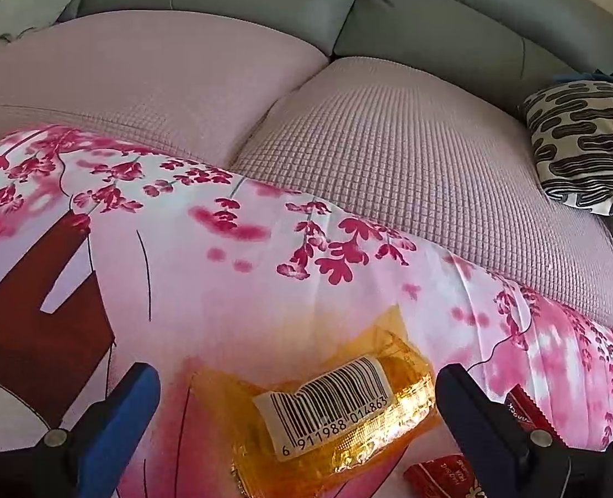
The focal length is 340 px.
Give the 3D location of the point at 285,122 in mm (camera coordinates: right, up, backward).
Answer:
(-22, 138, -349)

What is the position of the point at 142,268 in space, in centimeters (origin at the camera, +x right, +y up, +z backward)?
(-8.6, -1.0, -16.3)

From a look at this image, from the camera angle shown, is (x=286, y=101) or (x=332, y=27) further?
(x=332, y=27)

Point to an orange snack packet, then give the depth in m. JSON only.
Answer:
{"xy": [341, 415], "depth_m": 0.104}

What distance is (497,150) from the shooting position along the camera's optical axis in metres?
0.387

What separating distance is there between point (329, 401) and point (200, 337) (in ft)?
0.238

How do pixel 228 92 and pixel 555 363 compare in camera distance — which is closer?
pixel 555 363

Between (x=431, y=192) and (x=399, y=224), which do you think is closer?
(x=399, y=224)

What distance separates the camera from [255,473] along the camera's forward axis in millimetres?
100

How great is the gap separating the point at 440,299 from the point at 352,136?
195 millimetres

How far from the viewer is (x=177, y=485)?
10.3cm

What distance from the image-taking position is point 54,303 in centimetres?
13.2

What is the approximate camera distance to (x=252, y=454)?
0.329ft

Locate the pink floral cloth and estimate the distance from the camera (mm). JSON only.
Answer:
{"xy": [198, 278], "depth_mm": 171}

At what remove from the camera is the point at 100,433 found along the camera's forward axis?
6.4 cm

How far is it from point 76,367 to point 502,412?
0.532ft

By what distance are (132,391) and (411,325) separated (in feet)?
0.499

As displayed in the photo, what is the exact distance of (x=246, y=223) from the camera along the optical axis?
210mm

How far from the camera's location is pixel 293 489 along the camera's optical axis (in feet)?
0.316
